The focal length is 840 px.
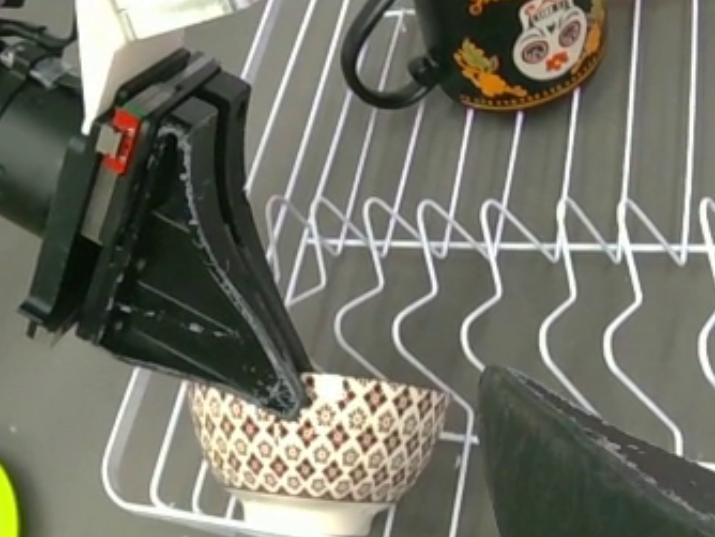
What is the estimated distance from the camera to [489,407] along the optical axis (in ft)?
0.486

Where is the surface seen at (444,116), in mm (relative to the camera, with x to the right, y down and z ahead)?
(53, -96, 539)

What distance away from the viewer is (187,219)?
26.9 centimetres

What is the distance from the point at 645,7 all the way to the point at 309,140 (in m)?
0.224

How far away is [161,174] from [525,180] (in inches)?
11.10

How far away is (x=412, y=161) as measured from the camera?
20.72 inches

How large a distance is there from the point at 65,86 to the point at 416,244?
25.7cm

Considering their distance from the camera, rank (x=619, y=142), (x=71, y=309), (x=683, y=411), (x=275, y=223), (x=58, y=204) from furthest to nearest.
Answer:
(x=275, y=223) > (x=619, y=142) > (x=683, y=411) > (x=71, y=309) > (x=58, y=204)

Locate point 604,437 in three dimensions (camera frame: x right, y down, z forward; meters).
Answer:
(0.031, 0.022, 0.112)

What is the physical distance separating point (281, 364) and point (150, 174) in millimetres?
86

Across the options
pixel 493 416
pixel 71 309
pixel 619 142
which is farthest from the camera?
pixel 619 142

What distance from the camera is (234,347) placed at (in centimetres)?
30.2

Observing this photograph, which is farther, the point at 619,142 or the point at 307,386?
the point at 619,142

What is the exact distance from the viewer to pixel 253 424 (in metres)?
0.321

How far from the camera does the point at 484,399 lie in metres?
0.150

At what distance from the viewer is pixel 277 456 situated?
0.321m

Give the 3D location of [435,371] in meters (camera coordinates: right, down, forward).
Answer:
(0.040, 0.054, 0.450)

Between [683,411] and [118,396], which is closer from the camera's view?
[683,411]

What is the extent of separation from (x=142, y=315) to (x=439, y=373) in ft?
0.645

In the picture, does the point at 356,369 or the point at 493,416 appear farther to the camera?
the point at 356,369

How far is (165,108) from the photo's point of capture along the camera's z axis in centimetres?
25.3

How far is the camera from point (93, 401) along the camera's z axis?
0.500 meters

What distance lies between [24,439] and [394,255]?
253mm
